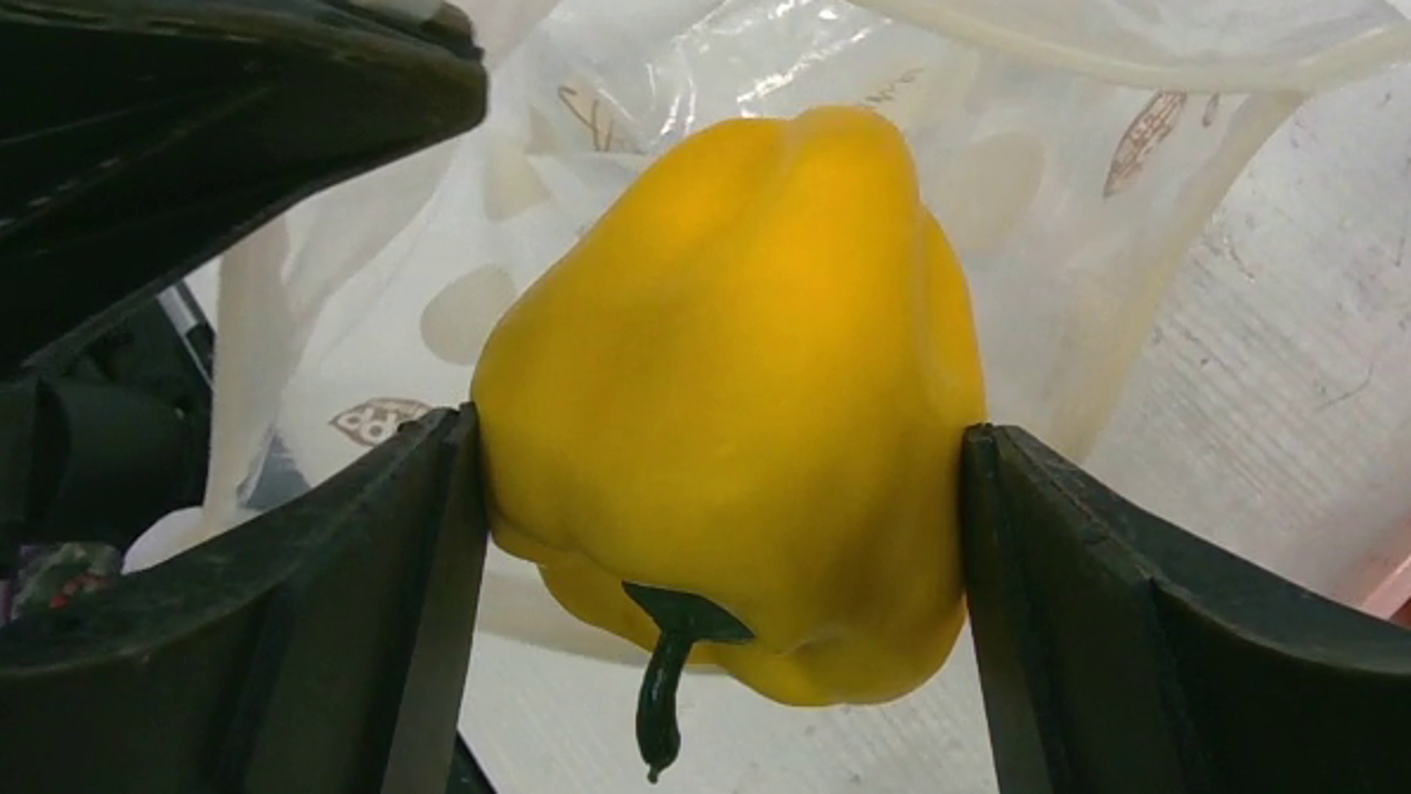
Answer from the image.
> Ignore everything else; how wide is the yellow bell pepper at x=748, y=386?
roughly 7.0 centimeters
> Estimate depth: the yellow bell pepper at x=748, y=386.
roughly 11.7 centimeters
